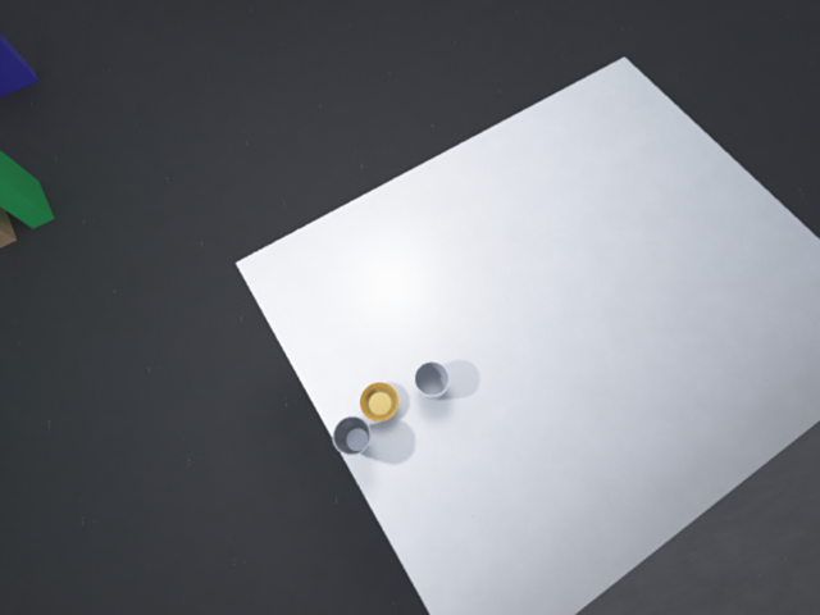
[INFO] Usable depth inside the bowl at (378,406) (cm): 3 centimetres
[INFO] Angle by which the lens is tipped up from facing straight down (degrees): 21°
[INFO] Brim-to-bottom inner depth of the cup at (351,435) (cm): 10 centimetres
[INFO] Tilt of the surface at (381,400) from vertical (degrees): 89°
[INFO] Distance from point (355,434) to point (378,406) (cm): 8 centimetres
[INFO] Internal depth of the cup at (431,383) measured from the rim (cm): 6 centimetres
